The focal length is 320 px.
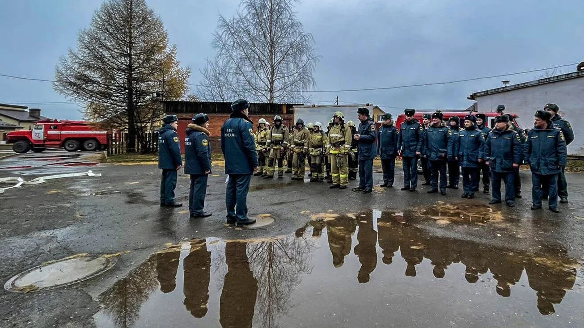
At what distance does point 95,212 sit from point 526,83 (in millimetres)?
21516

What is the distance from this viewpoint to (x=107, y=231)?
4.99 metres

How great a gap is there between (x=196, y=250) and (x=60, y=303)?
60.8 inches

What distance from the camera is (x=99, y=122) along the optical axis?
23.0 m

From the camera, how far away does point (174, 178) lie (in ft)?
21.8

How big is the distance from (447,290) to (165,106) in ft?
74.2

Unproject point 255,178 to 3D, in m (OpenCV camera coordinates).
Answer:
(-1.22, 0.50, 10.44)

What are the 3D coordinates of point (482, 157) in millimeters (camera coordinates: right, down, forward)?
(4228, -133, 7020)

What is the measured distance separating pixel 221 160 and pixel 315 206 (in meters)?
11.9

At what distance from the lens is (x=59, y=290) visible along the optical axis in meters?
3.10

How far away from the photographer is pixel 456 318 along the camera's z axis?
2.60m

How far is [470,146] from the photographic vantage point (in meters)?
7.27

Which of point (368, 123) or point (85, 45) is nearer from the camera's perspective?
point (368, 123)

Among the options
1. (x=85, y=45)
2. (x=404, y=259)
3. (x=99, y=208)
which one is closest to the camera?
(x=404, y=259)

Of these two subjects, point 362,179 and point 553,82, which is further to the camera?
point 553,82

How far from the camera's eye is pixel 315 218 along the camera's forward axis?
18.5 feet

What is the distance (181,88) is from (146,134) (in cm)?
441

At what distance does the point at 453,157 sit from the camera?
25.1 ft

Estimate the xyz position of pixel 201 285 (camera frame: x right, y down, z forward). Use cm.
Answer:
(-93, 124, 321)

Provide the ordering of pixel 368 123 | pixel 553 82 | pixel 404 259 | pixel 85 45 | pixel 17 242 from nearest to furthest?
pixel 404 259
pixel 17 242
pixel 368 123
pixel 553 82
pixel 85 45

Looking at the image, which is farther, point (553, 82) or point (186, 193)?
point (553, 82)

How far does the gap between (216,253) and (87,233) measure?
2.44 meters

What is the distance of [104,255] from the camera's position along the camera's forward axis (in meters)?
4.01
